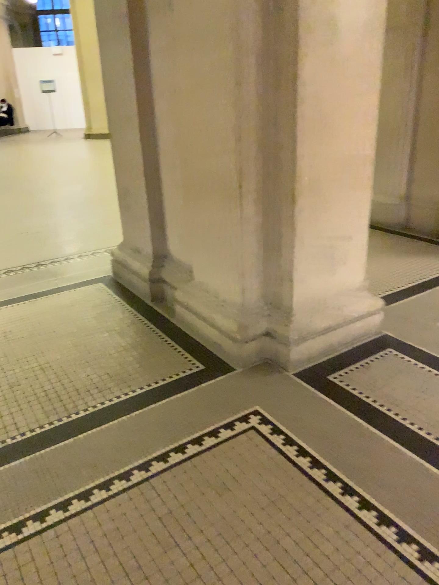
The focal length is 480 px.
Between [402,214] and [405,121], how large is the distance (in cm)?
86

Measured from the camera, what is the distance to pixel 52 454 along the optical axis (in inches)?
77.6

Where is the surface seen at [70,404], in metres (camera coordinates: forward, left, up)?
(2.29, 0.70, -0.56)

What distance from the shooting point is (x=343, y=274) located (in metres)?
2.67

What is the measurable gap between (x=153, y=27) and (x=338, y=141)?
1.22 metres

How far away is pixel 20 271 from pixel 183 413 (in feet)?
8.08

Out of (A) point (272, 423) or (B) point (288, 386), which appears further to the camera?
(B) point (288, 386)

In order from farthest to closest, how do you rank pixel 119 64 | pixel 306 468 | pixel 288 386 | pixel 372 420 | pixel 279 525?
1. pixel 119 64
2. pixel 288 386
3. pixel 372 420
4. pixel 306 468
5. pixel 279 525

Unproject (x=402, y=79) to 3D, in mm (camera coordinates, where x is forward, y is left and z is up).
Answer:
(4344, -1651, 1852)

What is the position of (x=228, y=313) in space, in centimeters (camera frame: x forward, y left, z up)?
(256, -5, -14)

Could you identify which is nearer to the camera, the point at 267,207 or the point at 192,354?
the point at 267,207

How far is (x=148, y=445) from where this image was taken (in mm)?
1992

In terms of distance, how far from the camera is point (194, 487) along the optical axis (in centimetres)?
177

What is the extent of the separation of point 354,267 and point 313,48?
3.82 feet

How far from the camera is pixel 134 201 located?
3.30 meters

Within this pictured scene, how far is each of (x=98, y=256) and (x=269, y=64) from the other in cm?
271

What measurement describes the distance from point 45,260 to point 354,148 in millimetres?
2895

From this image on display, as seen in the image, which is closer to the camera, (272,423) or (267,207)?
(272,423)

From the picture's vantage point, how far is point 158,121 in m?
2.96

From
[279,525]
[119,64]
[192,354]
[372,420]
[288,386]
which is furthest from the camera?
[119,64]

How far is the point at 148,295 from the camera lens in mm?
3334

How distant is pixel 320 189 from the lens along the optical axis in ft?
7.79

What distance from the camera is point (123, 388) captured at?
2395mm
